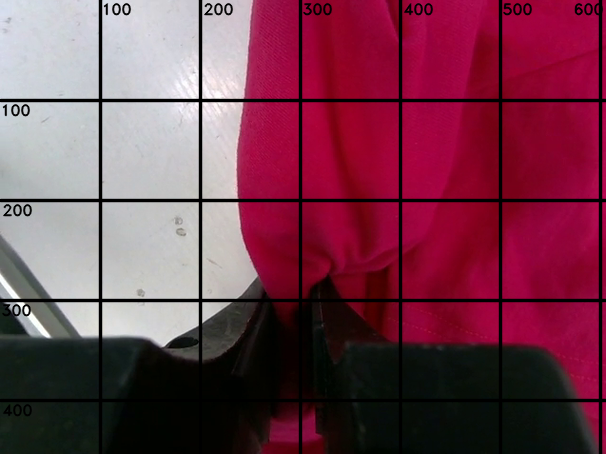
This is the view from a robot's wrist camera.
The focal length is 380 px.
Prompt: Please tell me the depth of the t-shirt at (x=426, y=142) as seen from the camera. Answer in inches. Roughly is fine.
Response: 5

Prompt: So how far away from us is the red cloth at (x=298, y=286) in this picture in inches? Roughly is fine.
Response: 5

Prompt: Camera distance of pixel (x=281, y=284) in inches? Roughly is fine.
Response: 5

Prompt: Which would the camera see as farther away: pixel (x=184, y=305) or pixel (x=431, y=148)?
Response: pixel (x=184, y=305)

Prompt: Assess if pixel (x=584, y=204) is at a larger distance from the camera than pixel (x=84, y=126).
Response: No

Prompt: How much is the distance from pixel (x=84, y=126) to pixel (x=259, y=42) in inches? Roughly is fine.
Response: 4

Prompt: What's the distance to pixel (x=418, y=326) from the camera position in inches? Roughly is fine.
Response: 6

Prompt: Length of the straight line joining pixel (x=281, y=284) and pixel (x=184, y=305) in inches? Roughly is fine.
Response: 3

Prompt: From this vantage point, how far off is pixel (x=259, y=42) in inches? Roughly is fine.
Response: 4

